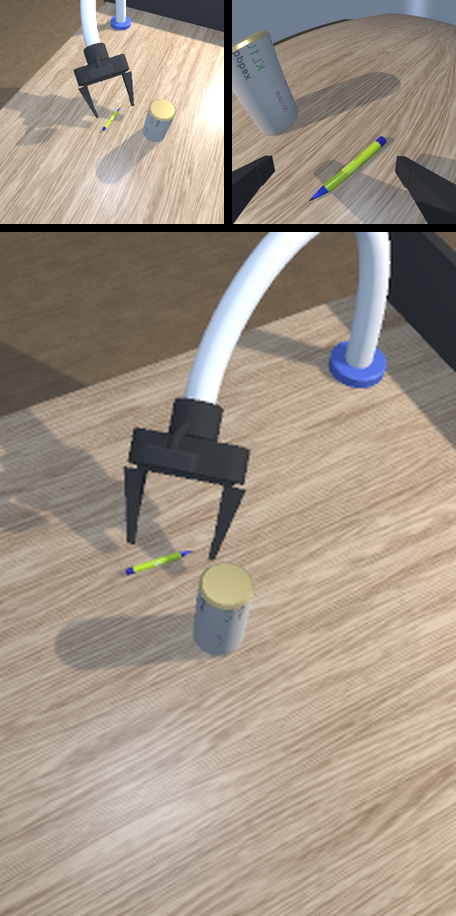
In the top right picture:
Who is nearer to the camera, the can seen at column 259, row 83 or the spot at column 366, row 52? the can seen at column 259, row 83
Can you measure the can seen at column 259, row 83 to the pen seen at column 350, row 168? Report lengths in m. approx. 0.12 m
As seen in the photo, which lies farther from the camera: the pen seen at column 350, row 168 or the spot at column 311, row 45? the spot at column 311, row 45
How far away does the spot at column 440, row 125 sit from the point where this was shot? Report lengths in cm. approx. 15 cm
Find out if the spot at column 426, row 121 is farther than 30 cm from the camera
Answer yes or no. no
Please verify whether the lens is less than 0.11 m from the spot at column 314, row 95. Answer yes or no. no
